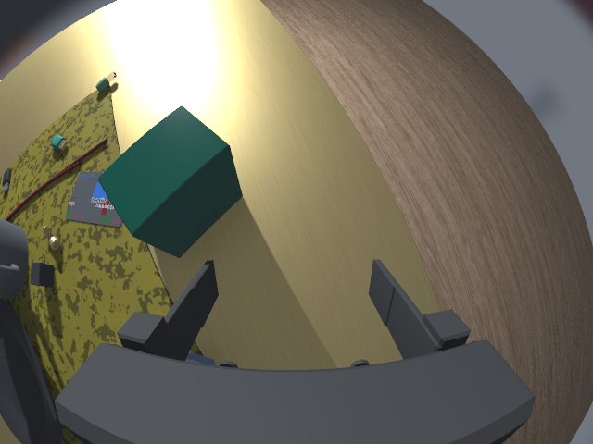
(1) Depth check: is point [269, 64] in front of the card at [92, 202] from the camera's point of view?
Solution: No.
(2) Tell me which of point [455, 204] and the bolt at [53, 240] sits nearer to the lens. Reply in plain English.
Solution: Of point [455, 204] and the bolt at [53, 240], nearest the camera position is the bolt at [53, 240].
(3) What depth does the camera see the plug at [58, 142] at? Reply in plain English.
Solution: The estimated depth of the plug at [58, 142] from the camera is 180 millimetres.
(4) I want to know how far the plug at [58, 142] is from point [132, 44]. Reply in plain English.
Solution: distance from the plug at [58, 142] to point [132, 44] is roughly 222 millimetres
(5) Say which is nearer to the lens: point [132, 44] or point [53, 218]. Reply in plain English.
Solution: Depth-wise, of point [132, 44] and point [53, 218], the nearer is point [53, 218].
